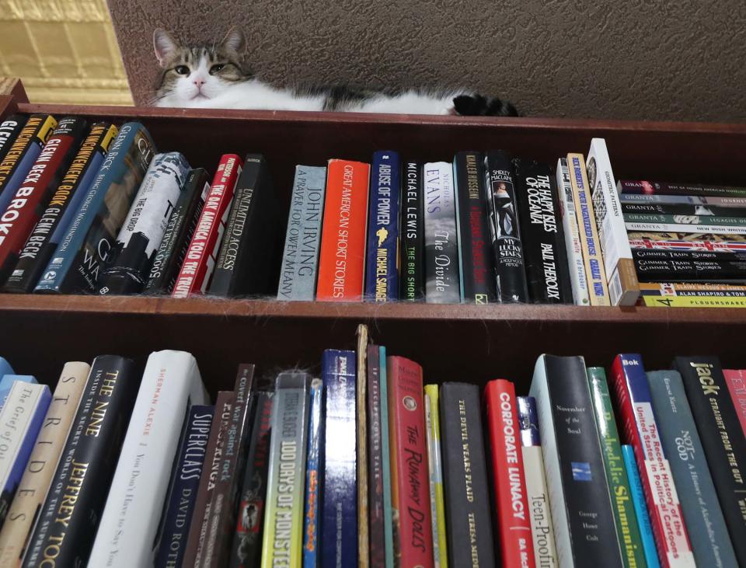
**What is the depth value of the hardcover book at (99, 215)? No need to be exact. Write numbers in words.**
one hundred thirty-one centimetres

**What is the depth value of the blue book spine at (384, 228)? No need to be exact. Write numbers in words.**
one hundred thirty-three centimetres

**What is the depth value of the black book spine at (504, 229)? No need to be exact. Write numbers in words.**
one hundred thirty-two centimetres

